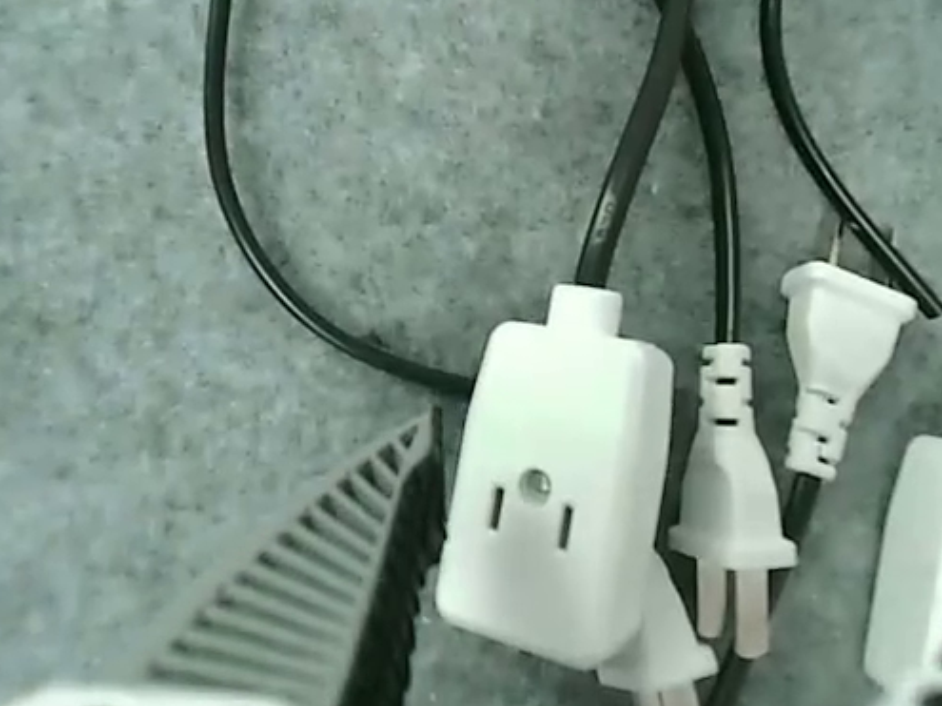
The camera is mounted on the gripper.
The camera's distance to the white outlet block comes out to 0.12 metres.
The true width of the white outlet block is 0.03 metres.
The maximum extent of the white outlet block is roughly 0.05 metres.
